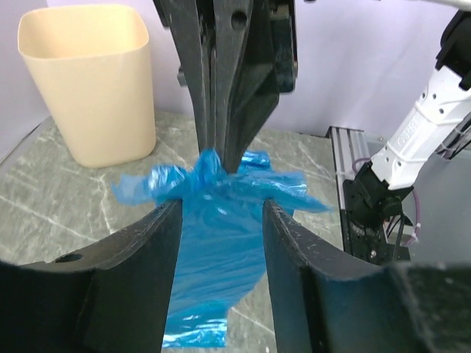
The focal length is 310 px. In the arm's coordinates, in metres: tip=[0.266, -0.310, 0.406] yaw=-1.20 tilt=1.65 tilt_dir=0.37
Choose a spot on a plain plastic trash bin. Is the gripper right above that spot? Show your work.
Plain plastic trash bin: pixel (101, 77)
Where the gripper would land: (222, 204)
Gap right in the picture ≈ -0.209 m
Gap up in the picture ≈ 0.364 m
Picture right, in the arm's axes = (cos(yaw), sin(yaw)) = (cos(-1.20), sin(-1.20)) = (0.362, -0.932)
Picture up, in the arm's axes = (-sin(yaw), cos(yaw)) = (0.932, 0.362)
Move = gap right × picture right + gap up × picture up = -0.209 × (0.362, -0.932) + 0.364 × (0.932, 0.362) = (0.264, 0.327) m
Goal = tip + move = (0.266, -0.310) + (0.264, 0.327) = (0.530, 0.017) m
Length of the move = √(0.264² + 0.327²) = 0.420 m
Lined up (within 0.02 m)? 0.420 ≥ 0.02, so no
